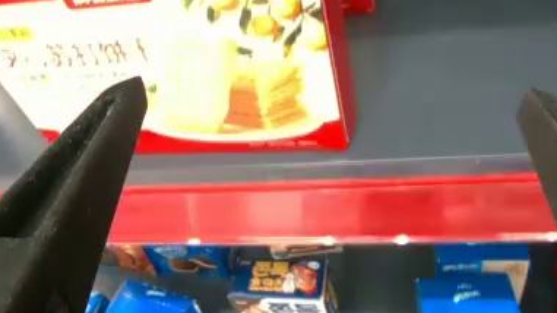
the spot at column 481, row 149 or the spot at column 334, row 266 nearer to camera spot at column 481, row 149
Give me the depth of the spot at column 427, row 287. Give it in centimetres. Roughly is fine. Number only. 50
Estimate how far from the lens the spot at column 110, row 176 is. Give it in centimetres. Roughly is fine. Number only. 11
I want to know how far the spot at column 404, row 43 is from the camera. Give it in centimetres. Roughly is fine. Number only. 33
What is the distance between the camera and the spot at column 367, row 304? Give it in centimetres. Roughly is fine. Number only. 63
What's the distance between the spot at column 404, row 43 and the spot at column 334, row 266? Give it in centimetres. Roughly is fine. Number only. 41
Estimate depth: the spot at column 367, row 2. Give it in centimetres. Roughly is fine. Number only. 36
